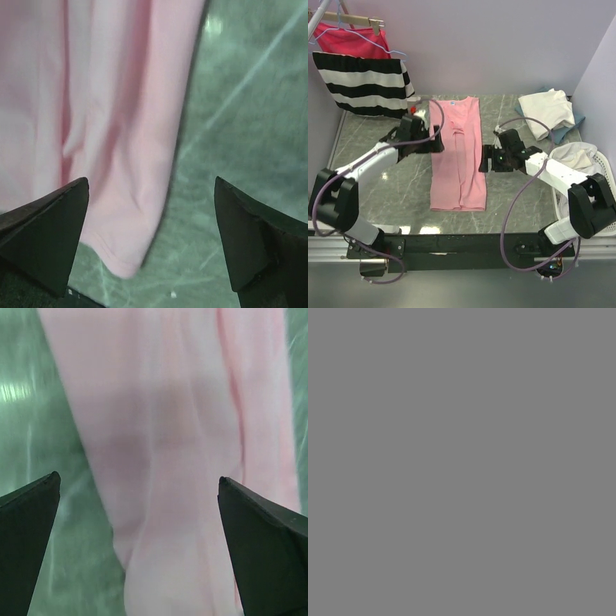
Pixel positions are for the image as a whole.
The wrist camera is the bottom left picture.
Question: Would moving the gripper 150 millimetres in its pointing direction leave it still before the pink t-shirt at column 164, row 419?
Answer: no

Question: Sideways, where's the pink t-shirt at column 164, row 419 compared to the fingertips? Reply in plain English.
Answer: The left/right displacement of the pink t-shirt at column 164, row 419 relative to the tool tip is 0.019 metres right.

